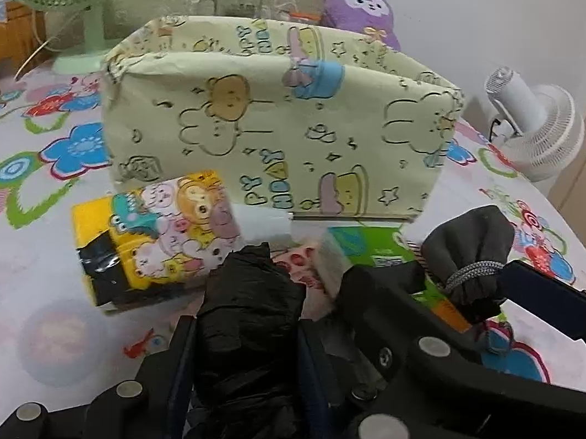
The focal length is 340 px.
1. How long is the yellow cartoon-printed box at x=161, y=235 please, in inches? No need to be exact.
Looks like 3 in.
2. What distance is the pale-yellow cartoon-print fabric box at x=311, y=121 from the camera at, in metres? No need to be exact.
About 0.16 m from the camera.
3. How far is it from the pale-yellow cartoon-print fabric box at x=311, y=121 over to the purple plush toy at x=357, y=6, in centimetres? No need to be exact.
Best guess: 50 cm.
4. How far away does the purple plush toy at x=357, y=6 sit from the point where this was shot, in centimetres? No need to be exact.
Estimated at 47 cm.
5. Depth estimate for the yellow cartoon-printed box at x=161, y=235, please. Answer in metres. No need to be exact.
That's 0.15 m.
